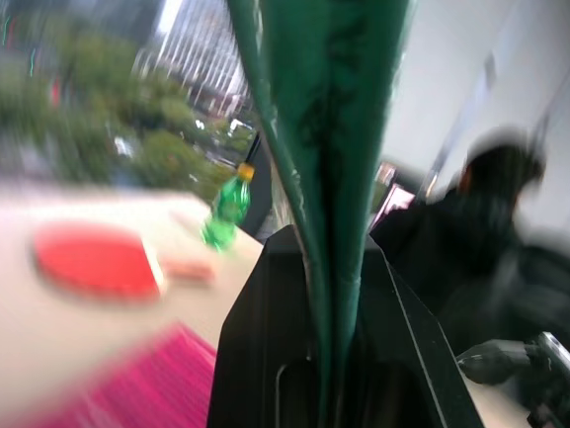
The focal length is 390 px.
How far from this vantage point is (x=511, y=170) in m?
0.93

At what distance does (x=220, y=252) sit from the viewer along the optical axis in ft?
2.27

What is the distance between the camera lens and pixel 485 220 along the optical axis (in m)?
0.88

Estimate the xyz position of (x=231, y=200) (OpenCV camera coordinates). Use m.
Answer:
(-0.094, -0.025, 0.690)

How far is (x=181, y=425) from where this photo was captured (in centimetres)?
28.3

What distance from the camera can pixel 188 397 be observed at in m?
0.31

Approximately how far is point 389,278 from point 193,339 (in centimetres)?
36.1

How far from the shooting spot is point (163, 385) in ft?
1.03

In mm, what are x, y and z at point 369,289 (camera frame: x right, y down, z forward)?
(14, 12, 65)

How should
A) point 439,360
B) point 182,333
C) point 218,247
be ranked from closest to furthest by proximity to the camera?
point 439,360, point 182,333, point 218,247

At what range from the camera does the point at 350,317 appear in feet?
0.20

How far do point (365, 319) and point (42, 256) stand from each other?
18.59 inches

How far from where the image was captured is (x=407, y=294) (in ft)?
0.21

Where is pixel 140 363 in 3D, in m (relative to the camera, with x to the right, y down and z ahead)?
(-0.123, 0.128, 0.331)

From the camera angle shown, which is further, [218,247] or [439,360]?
[218,247]

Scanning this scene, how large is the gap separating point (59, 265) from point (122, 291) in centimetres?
7.5

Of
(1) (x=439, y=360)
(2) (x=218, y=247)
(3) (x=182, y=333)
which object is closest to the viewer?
(1) (x=439, y=360)

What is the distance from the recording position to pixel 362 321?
0.06m

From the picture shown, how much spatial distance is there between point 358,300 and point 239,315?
0.063 feet

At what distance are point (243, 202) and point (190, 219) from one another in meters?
0.14
